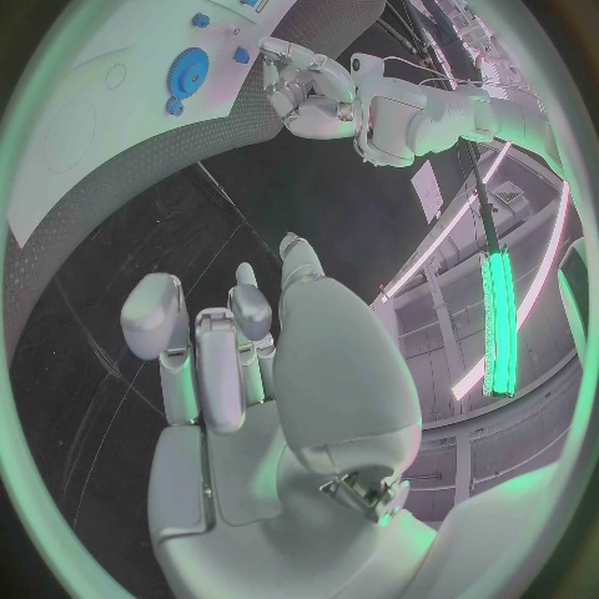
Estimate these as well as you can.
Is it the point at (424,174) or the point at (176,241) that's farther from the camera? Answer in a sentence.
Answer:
When the point at (424,174) and the point at (176,241) are compared by camera distance, the farther is the point at (424,174).
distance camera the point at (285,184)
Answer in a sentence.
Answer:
In camera coordinates, the point at (285,184) has a depth of 82 centimeters.
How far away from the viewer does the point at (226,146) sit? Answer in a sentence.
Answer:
Seen from the camera, the point at (226,146) lies at a depth of 36 centimeters.
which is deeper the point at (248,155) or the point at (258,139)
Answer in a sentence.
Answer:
Of the pair the point at (248,155) and the point at (258,139), the one farther out is the point at (248,155).
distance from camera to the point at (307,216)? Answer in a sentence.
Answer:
Along the camera's viewing axis, the point at (307,216) is 89 centimeters out.
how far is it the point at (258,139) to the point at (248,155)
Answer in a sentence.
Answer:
The point at (258,139) and the point at (248,155) are 32 centimeters apart.
